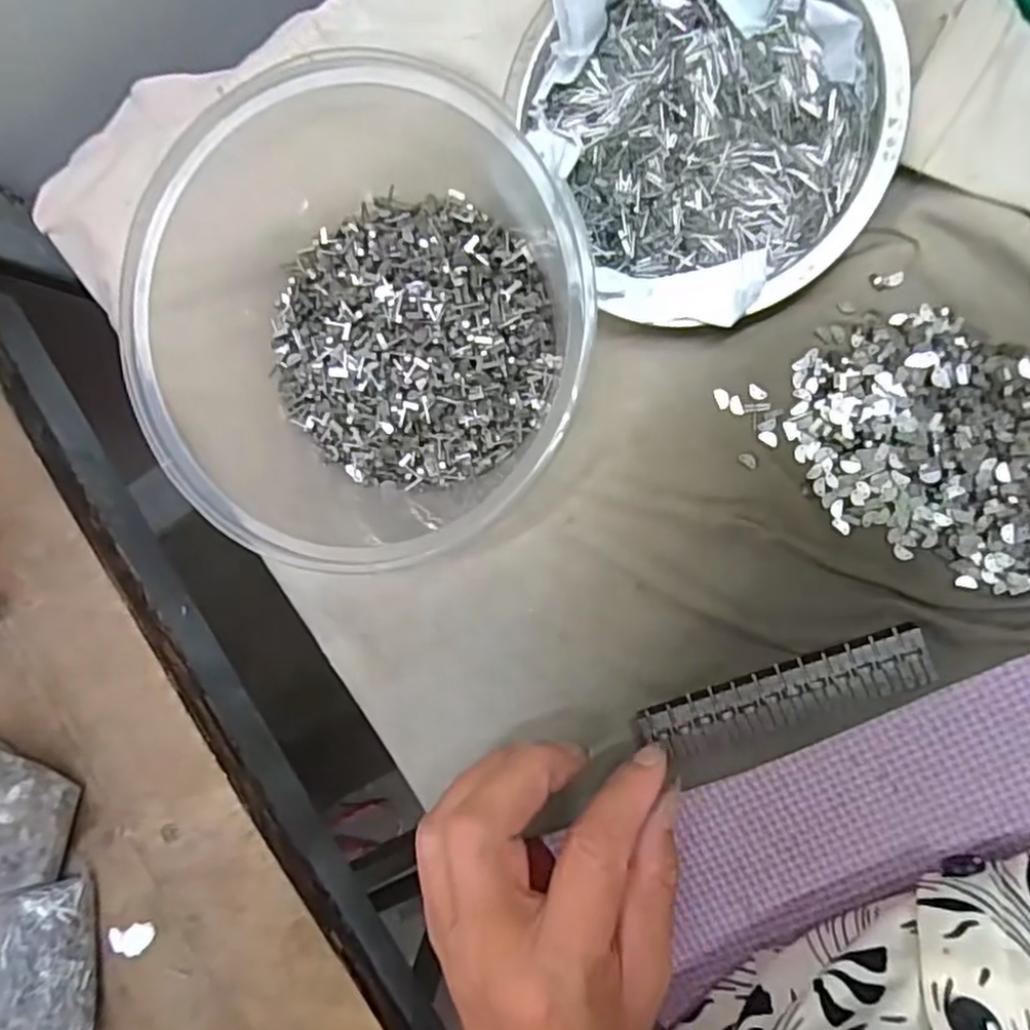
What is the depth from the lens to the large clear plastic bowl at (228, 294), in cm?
23.3
